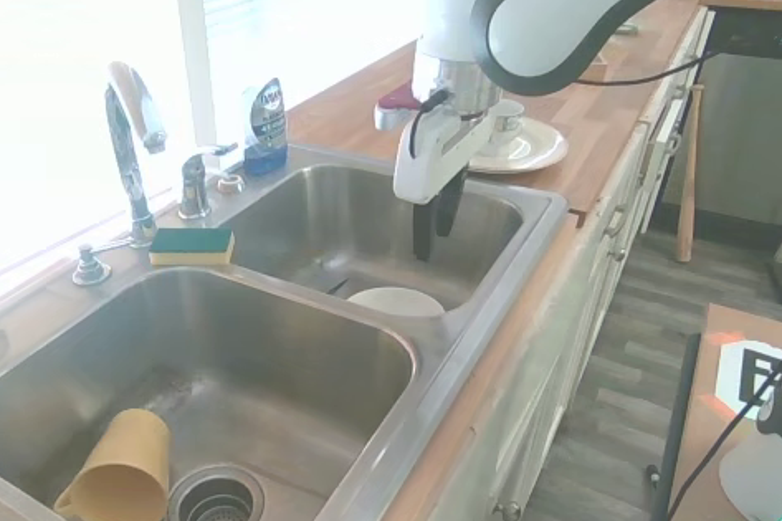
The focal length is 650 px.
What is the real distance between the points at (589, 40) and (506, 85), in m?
0.071
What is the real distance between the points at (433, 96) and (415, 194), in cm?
9.2
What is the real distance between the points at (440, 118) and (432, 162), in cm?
4.5
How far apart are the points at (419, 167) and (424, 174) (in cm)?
0.8
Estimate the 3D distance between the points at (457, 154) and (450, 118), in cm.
5.7
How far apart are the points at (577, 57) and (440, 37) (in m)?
0.155
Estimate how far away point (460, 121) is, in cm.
64.3
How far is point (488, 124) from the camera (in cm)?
73.8
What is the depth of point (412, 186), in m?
0.620
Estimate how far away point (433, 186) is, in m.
0.634
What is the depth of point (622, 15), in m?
0.458
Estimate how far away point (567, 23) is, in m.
0.467
